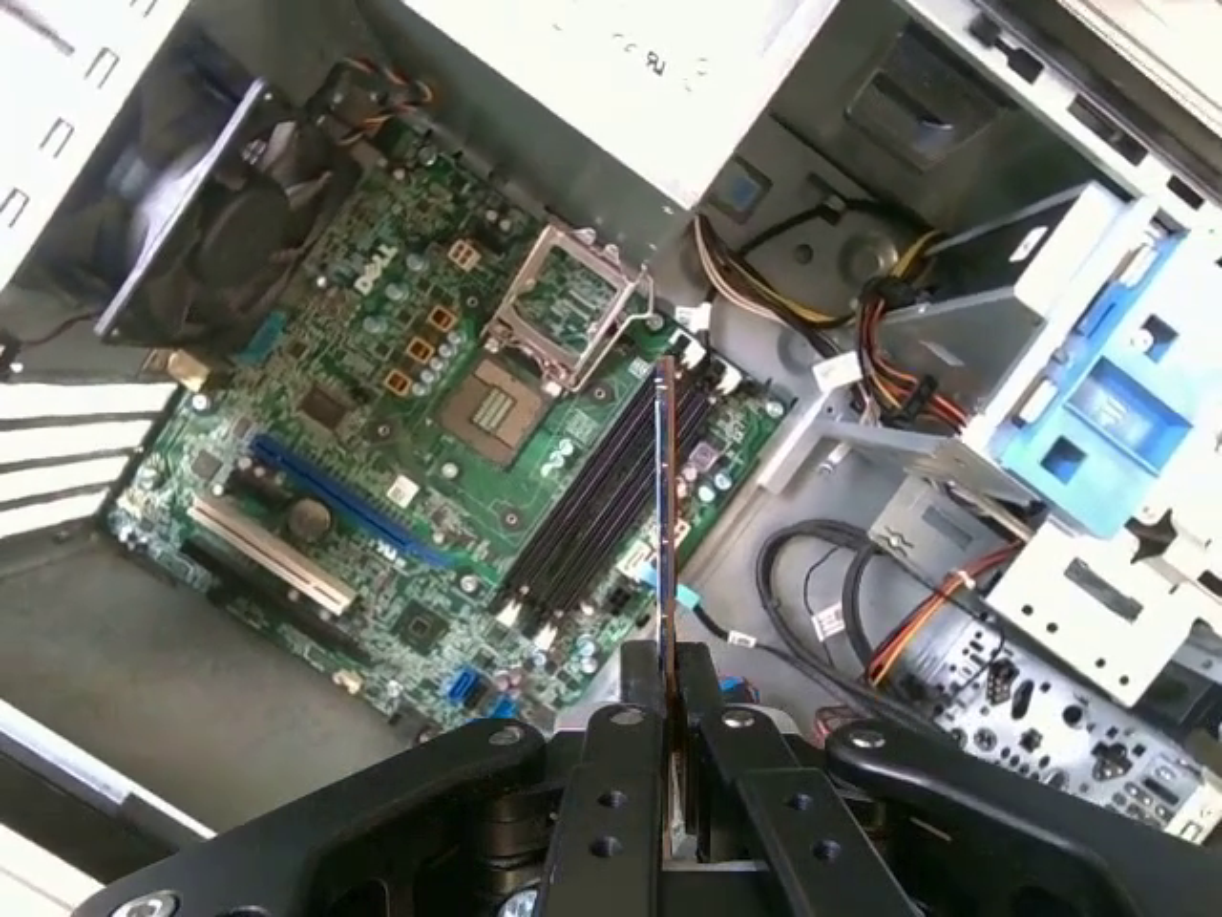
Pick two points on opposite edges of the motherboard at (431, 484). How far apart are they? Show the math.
True size ~ 24.7 cm
Opposite edges: (309, 662), (596, 247)
Apparent size = sqrt((596 - 309)**2 + (662 - 247)**2) = 505 px
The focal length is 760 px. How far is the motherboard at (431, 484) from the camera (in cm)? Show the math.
Distance from the camera = focal length * true size / apparent size = 760 * 24.7 / 505 = 37.2 cm
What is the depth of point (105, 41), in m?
0.195
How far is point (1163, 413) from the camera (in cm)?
22.4
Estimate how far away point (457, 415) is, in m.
0.364
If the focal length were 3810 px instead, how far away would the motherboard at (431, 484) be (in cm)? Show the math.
Distance from the camera = focal length * true size / apparent size = 3810 * 24.7 / 505 = 186.4 cm
